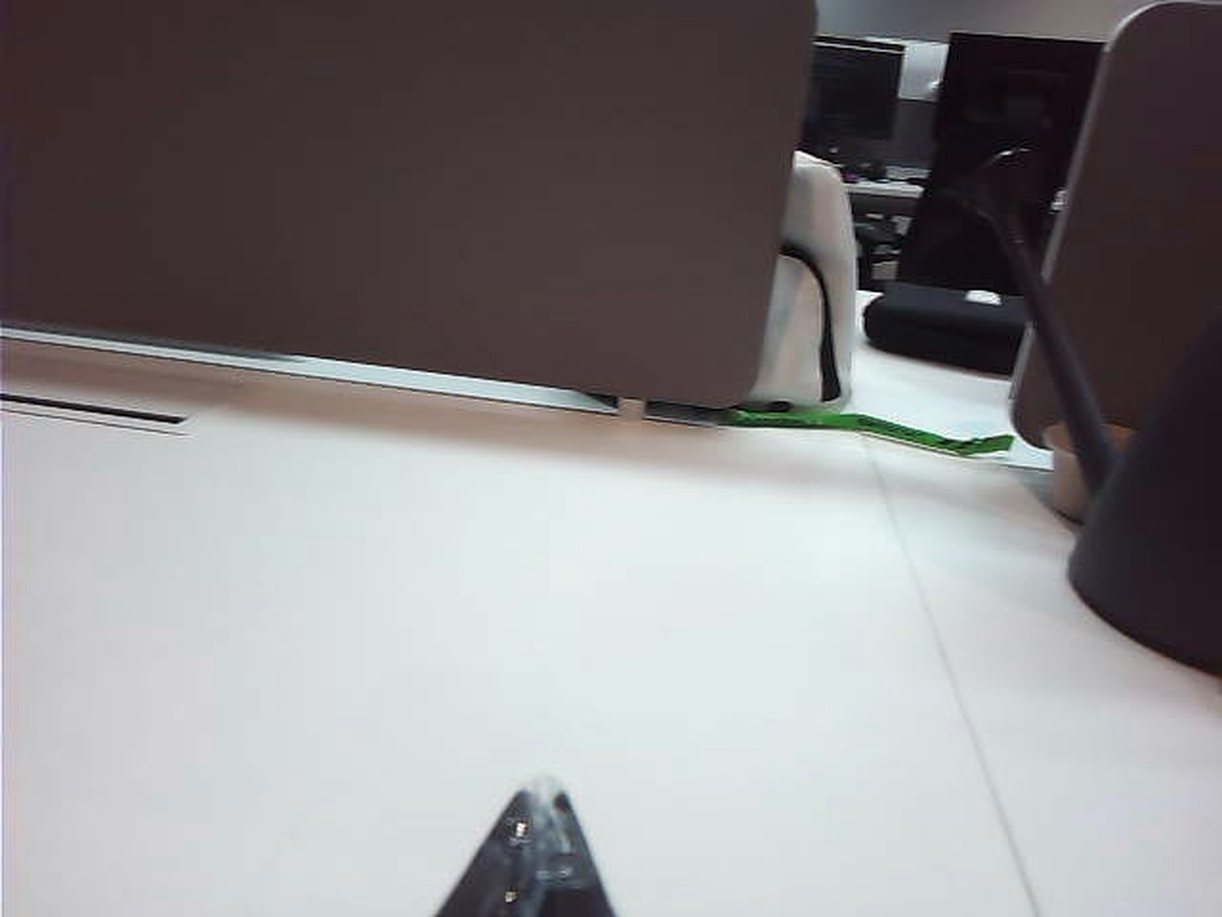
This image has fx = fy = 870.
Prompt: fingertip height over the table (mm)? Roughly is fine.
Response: I'd estimate 181 mm.

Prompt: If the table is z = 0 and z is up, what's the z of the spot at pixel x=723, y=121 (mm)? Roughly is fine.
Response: Its height is 242 mm.

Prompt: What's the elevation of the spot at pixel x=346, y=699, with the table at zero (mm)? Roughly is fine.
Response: Its height is 0 mm.

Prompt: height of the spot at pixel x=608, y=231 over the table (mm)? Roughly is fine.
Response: It's 155 mm up.

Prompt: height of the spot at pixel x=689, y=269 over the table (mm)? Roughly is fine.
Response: Its height is 133 mm.

